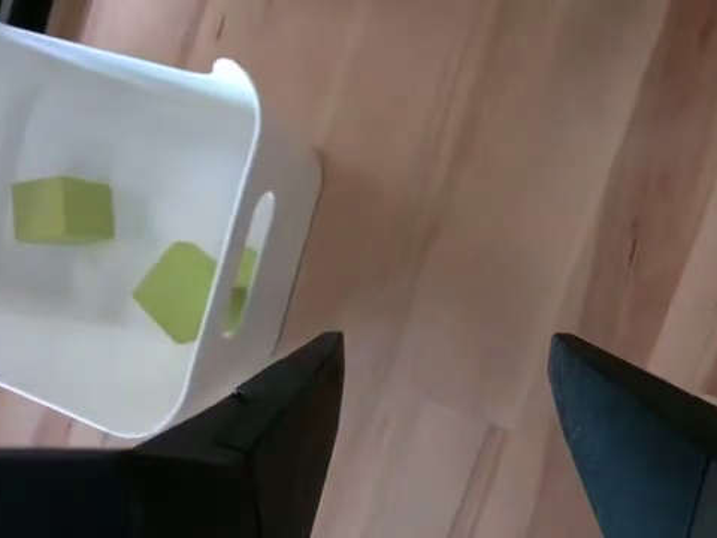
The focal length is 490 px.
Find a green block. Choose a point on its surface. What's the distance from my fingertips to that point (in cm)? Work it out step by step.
Where the fingertips would meet: at (456, 358), depth: about 11.0 cm
Green block: at (60, 203), depth: about 23.3 cm
Ahead = object depth - fingertip depth = 23.3 - 11.0 = 12.3 cm
Right of the fingertips: about -18.1 cm
Down from the fingertips: about -5.3 cm
Straight-line distance = sqrt(ahead^2 + right^2 + down^2) = sqrt(12.3^2 + (-18.1)^2 + (-5.3)^2) = 22.5 cm
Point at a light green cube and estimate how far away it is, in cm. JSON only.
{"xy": [171, 293], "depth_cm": 24.6}
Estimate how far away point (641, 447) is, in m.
0.074
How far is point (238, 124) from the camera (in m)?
0.247
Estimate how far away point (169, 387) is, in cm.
22.6
